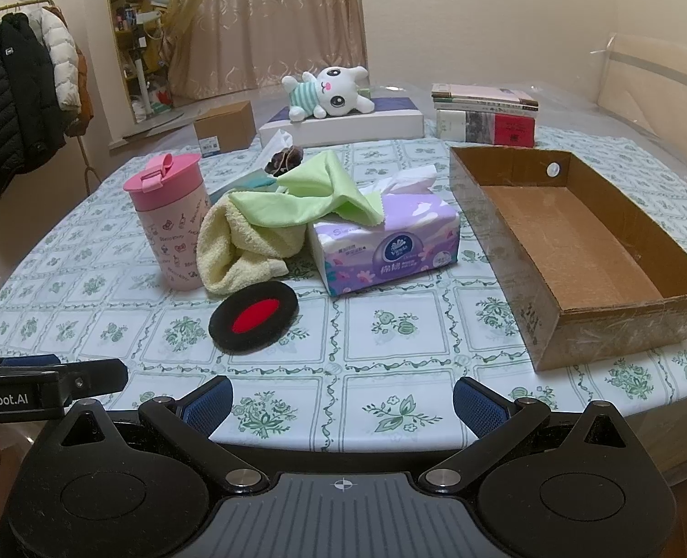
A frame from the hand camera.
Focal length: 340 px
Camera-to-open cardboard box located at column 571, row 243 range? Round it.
14 inches

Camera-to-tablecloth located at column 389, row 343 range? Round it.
11 inches

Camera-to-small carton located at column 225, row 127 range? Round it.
29 inches

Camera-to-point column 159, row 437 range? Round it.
3 inches

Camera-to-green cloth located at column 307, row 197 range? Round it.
13 inches

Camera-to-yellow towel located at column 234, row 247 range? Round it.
14 inches

